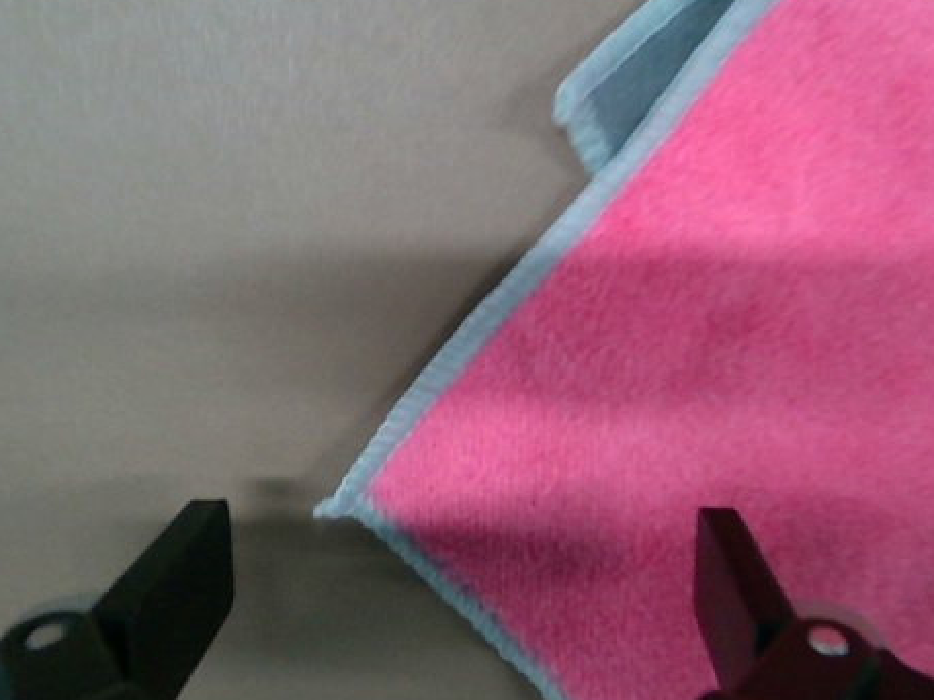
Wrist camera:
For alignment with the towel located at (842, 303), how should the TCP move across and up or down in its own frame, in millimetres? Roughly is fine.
right 76, then up 46
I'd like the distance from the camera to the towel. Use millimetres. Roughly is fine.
161
